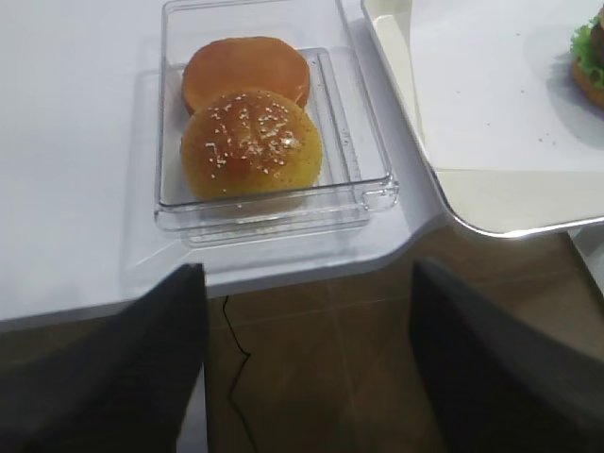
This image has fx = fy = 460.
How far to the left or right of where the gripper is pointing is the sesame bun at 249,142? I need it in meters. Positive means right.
-0.031

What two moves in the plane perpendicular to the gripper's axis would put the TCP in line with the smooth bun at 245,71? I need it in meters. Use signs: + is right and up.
-0.041, 0.037

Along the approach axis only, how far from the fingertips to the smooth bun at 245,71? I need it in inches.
10.1

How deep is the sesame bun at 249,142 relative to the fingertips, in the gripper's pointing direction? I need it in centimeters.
16.5

